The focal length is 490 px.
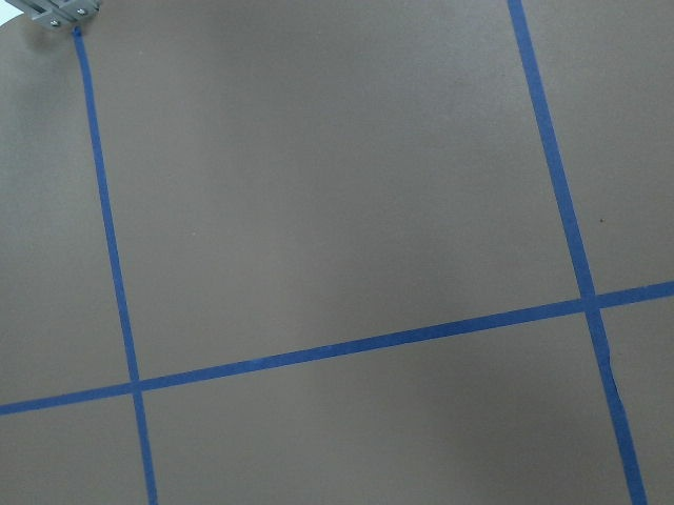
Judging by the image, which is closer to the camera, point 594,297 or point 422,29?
point 594,297

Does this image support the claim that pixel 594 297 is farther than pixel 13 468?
No

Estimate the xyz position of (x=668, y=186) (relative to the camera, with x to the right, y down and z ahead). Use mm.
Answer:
(236, -46, 345)

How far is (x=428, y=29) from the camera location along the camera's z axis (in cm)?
39.9

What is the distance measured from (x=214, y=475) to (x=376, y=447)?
5.92 inches

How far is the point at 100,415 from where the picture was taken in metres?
0.465

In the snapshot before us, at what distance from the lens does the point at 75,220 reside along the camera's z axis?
1.594 feet

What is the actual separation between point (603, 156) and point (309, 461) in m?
0.334

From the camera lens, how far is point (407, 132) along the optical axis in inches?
15.71

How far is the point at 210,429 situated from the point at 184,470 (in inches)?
1.81

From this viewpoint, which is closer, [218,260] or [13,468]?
[218,260]

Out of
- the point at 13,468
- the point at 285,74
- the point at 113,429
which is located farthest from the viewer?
the point at 13,468

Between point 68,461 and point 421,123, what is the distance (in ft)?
1.506

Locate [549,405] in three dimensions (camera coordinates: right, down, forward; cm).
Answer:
(15.7, 11.4, 35.9)

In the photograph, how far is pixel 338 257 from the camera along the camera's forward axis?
40.9cm

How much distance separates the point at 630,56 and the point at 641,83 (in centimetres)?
2.3

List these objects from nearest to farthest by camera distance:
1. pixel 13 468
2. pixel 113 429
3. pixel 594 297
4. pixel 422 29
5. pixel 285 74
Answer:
pixel 594 297 → pixel 422 29 → pixel 285 74 → pixel 113 429 → pixel 13 468

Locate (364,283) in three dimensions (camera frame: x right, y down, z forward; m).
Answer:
(0.023, 0.027, 0.402)

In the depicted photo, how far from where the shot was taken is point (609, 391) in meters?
0.348

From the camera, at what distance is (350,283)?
0.405 metres

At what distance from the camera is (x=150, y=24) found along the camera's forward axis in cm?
47.4

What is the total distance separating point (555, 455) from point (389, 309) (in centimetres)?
16.1

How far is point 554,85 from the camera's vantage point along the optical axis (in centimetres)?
37.0
